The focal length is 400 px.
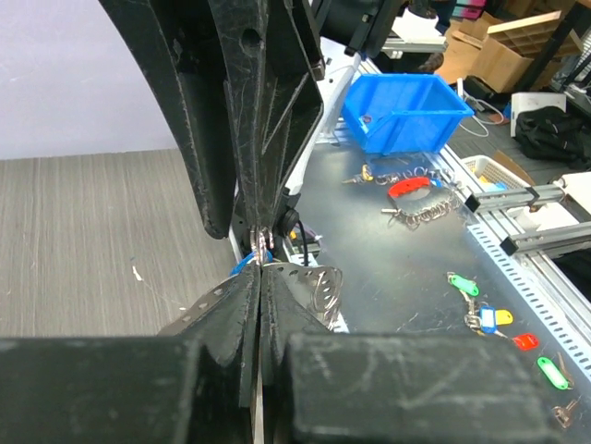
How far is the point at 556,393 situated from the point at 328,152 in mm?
572

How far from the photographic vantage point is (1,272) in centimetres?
52.5

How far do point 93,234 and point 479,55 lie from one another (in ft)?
10.860

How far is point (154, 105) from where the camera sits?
72.7cm

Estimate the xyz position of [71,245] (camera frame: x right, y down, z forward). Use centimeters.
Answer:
(-34.1, 3.6, 58.0)

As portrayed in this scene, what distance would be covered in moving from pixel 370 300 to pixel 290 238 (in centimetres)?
16.6

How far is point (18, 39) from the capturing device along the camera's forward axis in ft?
1.858

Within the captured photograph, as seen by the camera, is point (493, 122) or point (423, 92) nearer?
point (423, 92)

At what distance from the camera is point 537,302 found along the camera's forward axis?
0.713m

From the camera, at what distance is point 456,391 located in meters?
0.033

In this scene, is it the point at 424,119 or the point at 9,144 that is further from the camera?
the point at 424,119

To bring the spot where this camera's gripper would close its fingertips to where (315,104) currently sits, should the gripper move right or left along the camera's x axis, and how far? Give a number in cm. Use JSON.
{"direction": "right", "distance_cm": 2.4}

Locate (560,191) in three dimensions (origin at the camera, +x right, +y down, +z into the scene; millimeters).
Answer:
(576, -68, 913)

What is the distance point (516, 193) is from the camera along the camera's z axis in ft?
2.865

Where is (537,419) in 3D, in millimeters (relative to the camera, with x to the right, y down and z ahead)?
(19, 15, 32)

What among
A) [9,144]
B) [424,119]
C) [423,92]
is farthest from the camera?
[423,92]

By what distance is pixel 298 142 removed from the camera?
0.648 feet

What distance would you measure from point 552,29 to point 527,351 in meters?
2.980

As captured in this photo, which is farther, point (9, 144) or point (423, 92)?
point (423, 92)

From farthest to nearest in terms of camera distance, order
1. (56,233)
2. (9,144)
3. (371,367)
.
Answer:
1. (9,144)
2. (56,233)
3. (371,367)

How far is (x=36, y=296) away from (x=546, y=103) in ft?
10.804

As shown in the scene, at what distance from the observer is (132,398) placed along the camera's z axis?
1.20 inches

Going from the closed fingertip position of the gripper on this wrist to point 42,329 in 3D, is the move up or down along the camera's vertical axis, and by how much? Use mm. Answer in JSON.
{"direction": "down", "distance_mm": 121}

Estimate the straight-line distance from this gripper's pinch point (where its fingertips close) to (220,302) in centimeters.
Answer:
4.8

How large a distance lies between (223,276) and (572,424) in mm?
528

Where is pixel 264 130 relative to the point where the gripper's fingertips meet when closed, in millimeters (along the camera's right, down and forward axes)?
(1, -57, 18)

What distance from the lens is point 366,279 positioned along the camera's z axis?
2.163 feet
